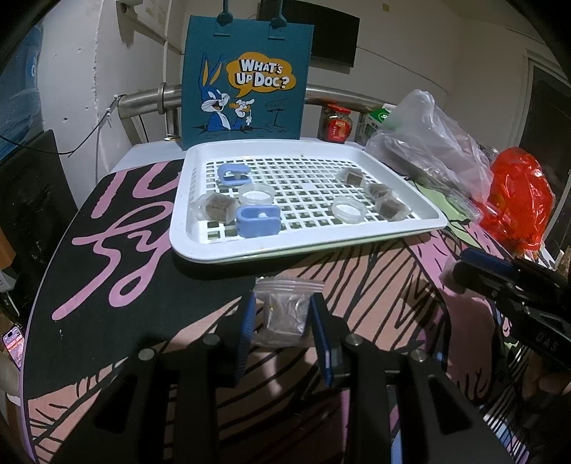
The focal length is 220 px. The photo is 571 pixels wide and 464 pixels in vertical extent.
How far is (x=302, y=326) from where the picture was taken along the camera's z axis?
110 millimetres

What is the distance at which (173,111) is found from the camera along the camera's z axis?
1.354 feet

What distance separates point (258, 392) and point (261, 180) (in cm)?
24.6

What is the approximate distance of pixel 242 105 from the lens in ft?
1.259

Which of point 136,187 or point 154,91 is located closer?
point 136,187

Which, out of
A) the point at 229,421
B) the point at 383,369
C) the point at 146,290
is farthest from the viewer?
the point at 146,290

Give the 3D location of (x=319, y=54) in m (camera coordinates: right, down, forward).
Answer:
(0.262, -1.326, 1.123)

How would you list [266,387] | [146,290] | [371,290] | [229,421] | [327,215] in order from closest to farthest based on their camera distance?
[229,421]
[266,387]
[146,290]
[371,290]
[327,215]

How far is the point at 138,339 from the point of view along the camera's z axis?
0.120 metres

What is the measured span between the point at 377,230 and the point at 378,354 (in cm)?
13.5

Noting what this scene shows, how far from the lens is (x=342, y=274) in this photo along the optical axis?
191mm

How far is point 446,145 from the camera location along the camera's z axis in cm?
33.8

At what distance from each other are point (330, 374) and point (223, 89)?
0.471m

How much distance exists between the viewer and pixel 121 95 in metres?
0.326

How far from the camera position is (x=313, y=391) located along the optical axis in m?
0.113

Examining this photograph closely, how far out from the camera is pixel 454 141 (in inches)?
13.28

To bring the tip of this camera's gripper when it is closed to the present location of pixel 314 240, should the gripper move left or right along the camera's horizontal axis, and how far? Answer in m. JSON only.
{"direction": "right", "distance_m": 0.024}

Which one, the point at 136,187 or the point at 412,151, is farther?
the point at 412,151

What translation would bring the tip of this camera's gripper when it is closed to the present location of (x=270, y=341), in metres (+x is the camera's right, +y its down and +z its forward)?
(-0.006, 0.019, -0.021)

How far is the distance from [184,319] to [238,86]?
42.7 centimetres

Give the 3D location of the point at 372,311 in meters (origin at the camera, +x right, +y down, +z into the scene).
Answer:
(0.073, 0.058, 0.163)

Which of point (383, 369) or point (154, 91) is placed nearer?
point (383, 369)

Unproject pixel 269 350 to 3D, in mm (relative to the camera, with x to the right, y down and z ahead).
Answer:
(-9, 73, 133)

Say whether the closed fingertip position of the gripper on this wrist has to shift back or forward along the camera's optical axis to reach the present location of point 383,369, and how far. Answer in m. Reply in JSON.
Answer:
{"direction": "back", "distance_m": 0.070}

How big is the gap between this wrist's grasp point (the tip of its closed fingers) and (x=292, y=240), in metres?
0.048

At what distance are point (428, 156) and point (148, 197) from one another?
0.529 m

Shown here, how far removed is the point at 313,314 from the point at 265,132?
428mm
